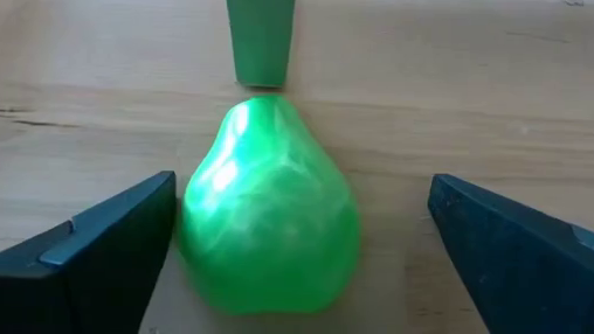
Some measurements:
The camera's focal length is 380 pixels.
1. In this image, how far are the gripper's fingertips from the green pear at pixel (266, 207)?
a) 0.070 meters
b) 0.046 meters
c) 0.030 meters
c
